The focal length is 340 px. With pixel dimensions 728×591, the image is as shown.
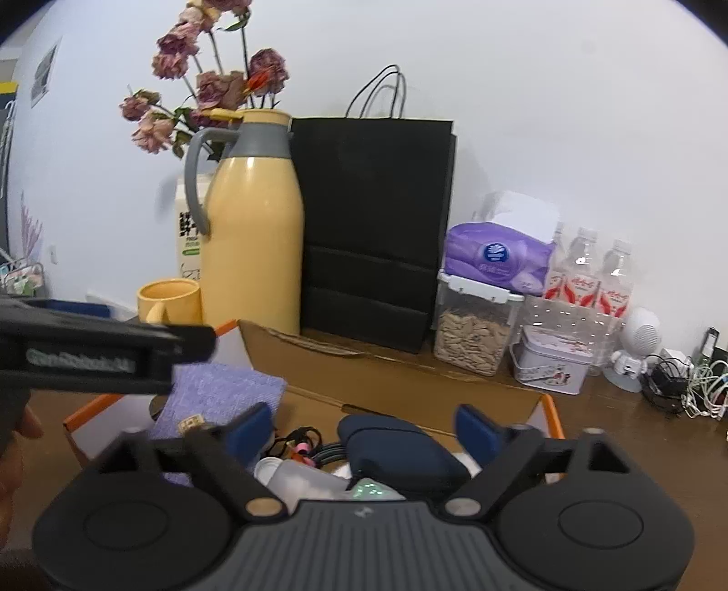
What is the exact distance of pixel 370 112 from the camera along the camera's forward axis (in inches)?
19.38

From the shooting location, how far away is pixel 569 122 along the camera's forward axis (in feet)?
1.28

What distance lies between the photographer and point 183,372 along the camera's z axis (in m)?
0.27

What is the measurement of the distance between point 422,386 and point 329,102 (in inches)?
20.09

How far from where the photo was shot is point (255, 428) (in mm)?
120

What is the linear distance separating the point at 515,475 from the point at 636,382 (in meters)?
0.58

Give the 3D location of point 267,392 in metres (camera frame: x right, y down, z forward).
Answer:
(-0.080, 0.052, 0.265)

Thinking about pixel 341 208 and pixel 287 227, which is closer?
pixel 287 227

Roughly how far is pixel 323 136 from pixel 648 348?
614 mm

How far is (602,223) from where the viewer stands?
430 millimetres

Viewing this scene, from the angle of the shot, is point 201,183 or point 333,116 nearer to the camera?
point 201,183

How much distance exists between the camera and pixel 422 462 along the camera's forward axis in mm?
181

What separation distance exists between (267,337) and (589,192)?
1.706 ft

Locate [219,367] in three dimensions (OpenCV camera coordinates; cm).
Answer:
(-12.7, 3.4, 27.4)

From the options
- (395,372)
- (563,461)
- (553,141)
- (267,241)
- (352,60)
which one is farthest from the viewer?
(352,60)

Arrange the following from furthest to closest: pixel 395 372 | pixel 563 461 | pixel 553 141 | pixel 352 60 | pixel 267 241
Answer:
1. pixel 352 60
2. pixel 553 141
3. pixel 267 241
4. pixel 395 372
5. pixel 563 461

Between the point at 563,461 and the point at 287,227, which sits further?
the point at 287,227

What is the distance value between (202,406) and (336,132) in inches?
15.90

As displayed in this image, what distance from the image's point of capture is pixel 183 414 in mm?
237

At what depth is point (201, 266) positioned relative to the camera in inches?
15.70

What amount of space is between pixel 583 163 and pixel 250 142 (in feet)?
1.61

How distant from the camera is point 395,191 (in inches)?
16.80

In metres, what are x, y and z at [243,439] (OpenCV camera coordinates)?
(-0.043, 0.039, 0.109)
